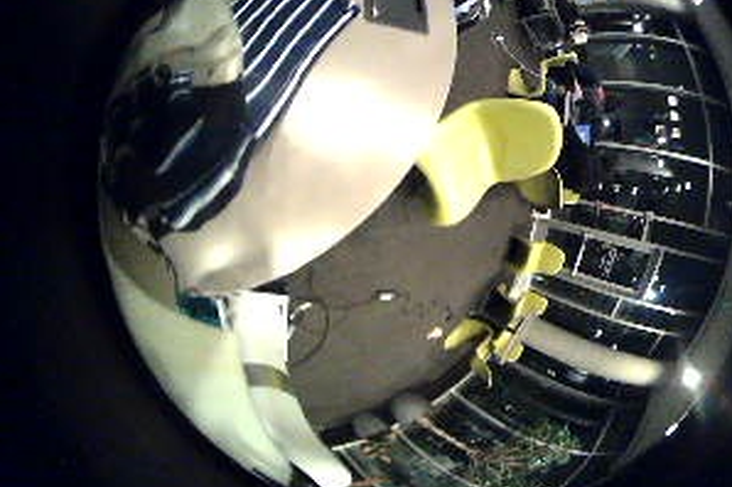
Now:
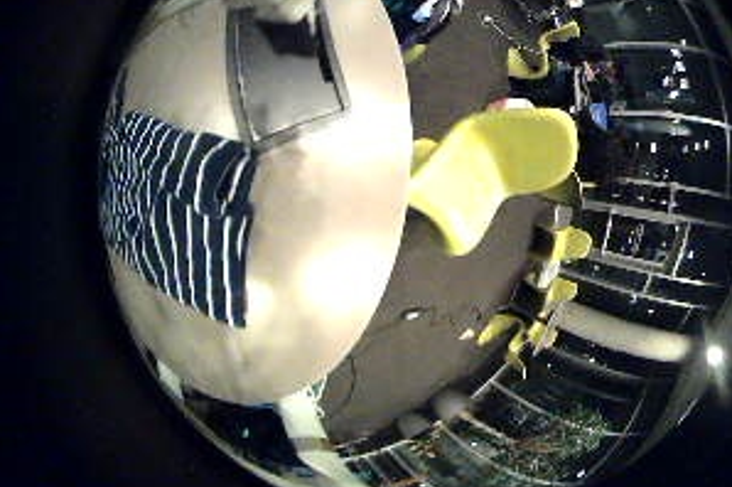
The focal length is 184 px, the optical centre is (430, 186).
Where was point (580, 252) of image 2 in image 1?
[553, 268]
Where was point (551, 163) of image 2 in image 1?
[537, 151]
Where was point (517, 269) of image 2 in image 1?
[490, 276]
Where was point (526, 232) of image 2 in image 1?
[504, 241]
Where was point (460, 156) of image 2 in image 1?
[462, 131]
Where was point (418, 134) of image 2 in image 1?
hidden
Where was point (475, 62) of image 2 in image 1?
[481, 72]
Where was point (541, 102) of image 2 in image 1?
hidden
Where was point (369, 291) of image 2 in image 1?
[404, 154]
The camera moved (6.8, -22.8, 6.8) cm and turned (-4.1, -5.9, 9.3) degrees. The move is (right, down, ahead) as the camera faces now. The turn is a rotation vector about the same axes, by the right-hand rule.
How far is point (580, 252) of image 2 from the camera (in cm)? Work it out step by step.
Same point in image 1: (553, 268)
Lens distortion: too large to triangulate
Estimated depth: about 204.7 cm
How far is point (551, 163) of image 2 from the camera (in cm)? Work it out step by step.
Same point in image 1: (537, 151)
Lens distortion: too large to triangulate
Estimated depth: about 69.3 cm
